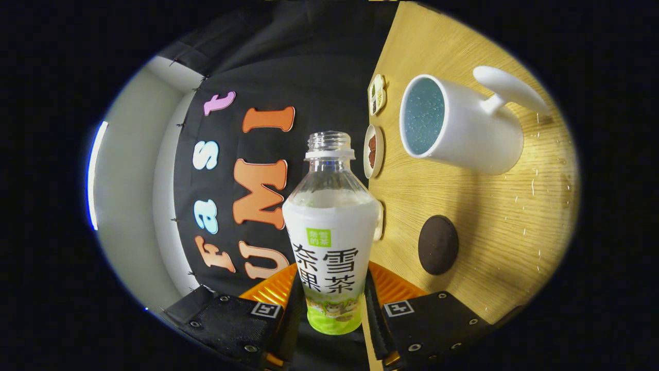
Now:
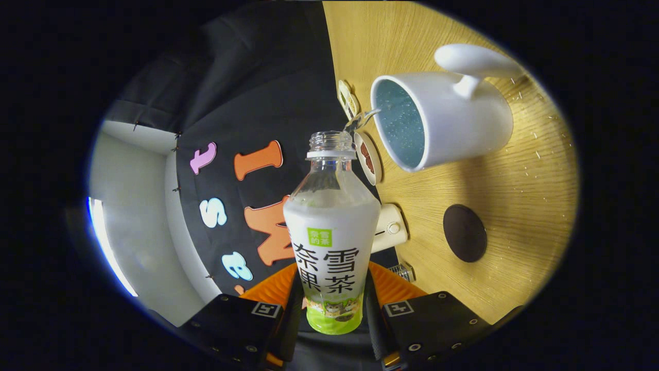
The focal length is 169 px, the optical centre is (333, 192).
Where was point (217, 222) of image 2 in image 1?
[205, 166]
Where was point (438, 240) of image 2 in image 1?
[409, 247]
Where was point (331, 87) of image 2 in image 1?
[366, 77]
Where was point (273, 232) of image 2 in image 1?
[255, 191]
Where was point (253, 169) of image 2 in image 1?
[261, 126]
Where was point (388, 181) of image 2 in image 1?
[384, 178]
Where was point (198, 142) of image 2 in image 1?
[220, 88]
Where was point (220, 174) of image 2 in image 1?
[228, 122]
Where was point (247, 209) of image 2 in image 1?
[239, 161]
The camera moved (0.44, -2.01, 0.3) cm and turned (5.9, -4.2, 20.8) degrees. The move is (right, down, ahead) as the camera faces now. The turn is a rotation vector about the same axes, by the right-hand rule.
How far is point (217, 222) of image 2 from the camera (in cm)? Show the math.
Same point in image 1: (205, 166)
Lens distortion: too large to triangulate
Estimated depth: about 80.7 cm
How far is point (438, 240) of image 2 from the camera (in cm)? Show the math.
Same point in image 1: (409, 247)
Lens distortion: too large to triangulate
Estimated depth: about 26.1 cm
